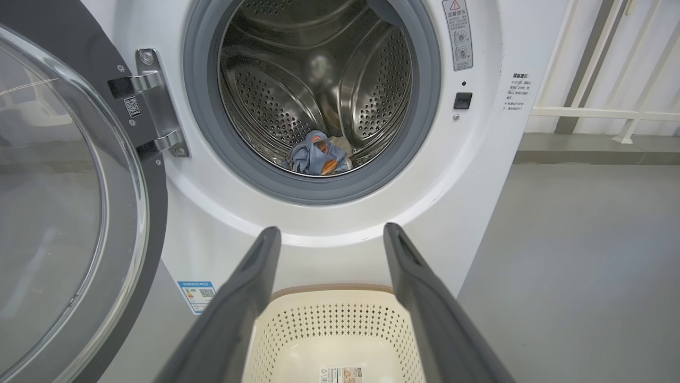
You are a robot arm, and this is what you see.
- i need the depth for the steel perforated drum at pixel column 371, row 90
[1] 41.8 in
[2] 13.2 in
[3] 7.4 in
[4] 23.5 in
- 4
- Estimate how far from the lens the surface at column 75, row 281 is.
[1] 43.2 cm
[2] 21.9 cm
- 2
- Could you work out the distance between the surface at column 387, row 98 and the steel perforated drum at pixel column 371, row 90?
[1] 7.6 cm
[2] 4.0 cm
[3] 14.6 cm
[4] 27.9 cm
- 2
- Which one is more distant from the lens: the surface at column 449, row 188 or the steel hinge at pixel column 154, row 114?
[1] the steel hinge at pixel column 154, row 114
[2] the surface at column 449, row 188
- 2
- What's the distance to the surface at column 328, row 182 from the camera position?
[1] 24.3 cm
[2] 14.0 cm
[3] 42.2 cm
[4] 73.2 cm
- 3
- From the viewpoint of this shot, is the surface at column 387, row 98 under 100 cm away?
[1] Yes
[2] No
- 1
